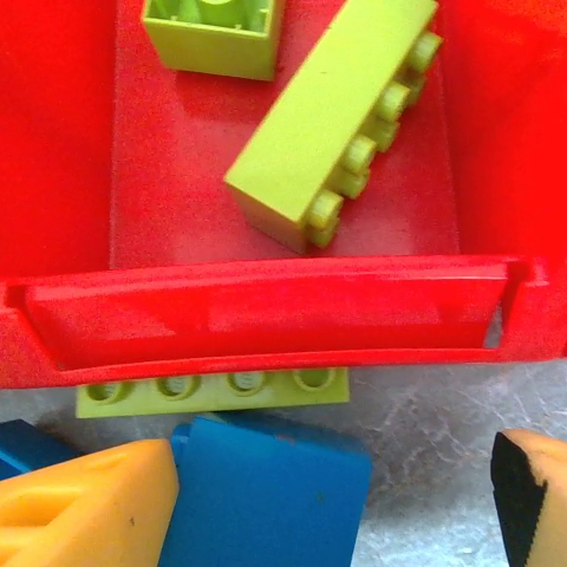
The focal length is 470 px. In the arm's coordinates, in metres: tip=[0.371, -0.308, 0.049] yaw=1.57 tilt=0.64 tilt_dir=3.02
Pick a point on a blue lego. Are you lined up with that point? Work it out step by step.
Blue lego: at (274, 489)
Where the gripper would land if lowered vertically: (336, 455)
Gap right in the image ≈ -0.013 m
Gap up in the image ≈ -0.007 m
Image right, in the arm's axes = (cos(yaw), sin(yaw)) = (cos(1.57), sin(1.57)) = (0.001, 1.000)
Image up, in the arm's axes = (-sin(yaw), cos(yaw)) = (-1.000, 0.001)
Move = gap right × image right + gap up × image up = -0.013 × (0.001, 1.000) + (-0.007) × (-1.000, 0.001) = (0.007, -0.013) m
Goal = tip + move = (0.371, -0.308) + (0.007, -0.013) = (0.378, -0.321) m
Length of the move = √(0.007² + (-0.013)²) = 0.015 m
Lined up (within 0.02 m)? 0.015 < 0.02, so yes
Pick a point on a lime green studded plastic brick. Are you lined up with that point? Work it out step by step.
Lime green studded plastic brick: at (306, 158)
Where the gripper would land if lowered vertically: (336, 455)
Gap right in the image ≈ -0.006 m
Gap up in the image ≈ 0.062 m
Image right, in the arm's axes = (cos(yaw), sin(yaw)) = (cos(1.57), sin(1.57)) = (0.001, 1.000)
Image up, in the arm's axes = (-sin(yaw), cos(yaw)) = (-1.000, 0.001)
Move = gap right × image right + gap up × image up = -0.006 × (0.001, 1.000) + 0.062 × (-1.000, 0.001) = (-0.062, -0.006) m
Goal = tip + move = (0.371, -0.308) + (-0.062, -0.006) = (0.309, -0.314) m
Length of the move = √((-0.062)² + (-0.006)²) = 0.062 m
Lined up (within 0.02 m)? 0.062 ≥ 0.02, so no
